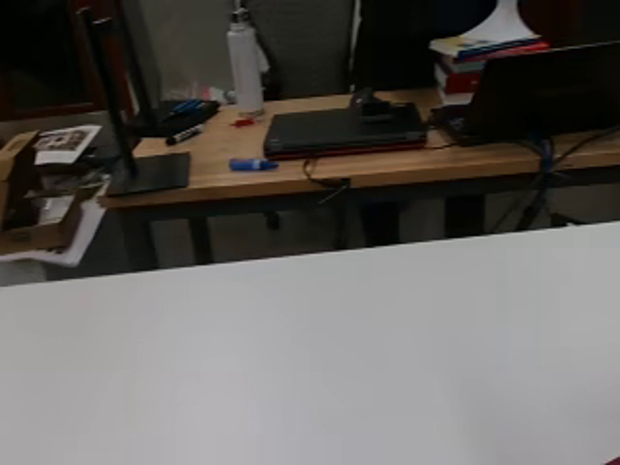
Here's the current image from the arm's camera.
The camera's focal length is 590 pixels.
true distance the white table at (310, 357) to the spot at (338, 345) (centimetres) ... 3
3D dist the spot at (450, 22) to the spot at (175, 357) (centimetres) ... 116
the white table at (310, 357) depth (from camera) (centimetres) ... 56
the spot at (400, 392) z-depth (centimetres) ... 51
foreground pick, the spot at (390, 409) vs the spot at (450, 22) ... spot at (390, 409)
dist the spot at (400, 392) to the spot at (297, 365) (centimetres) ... 10
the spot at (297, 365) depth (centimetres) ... 55
